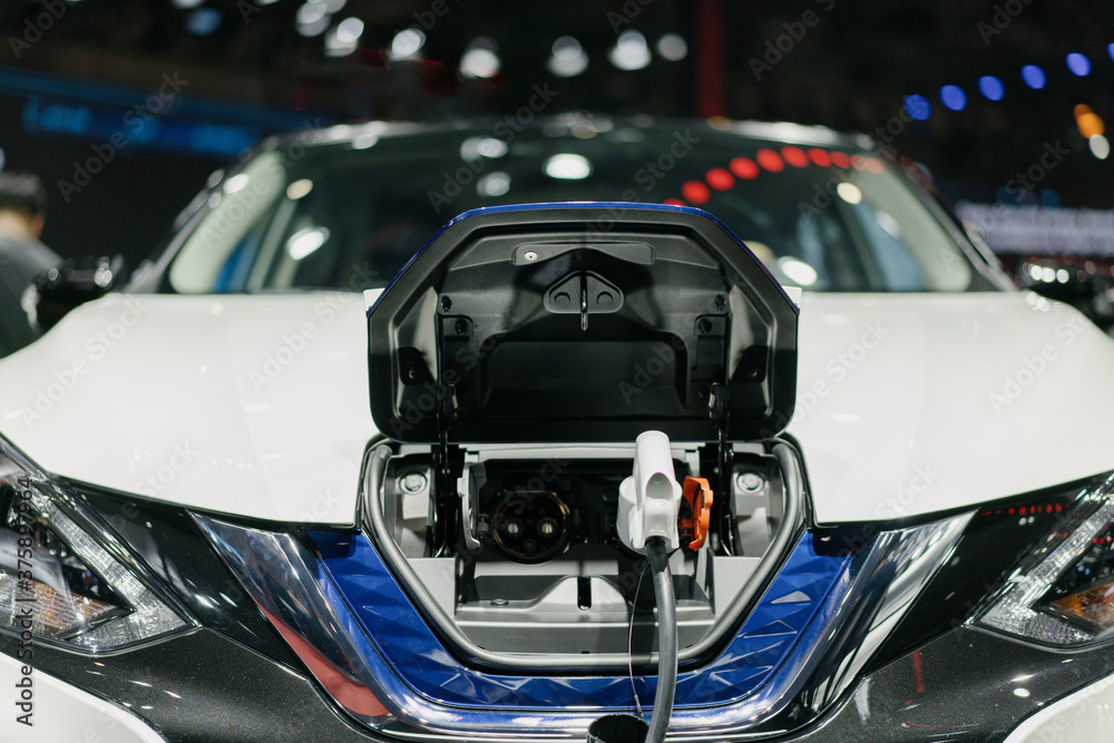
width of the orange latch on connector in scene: 0.1 feet.
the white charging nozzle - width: 0.2 feet.
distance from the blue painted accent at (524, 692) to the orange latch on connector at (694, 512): 0.8 feet.
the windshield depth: 8.6 feet.
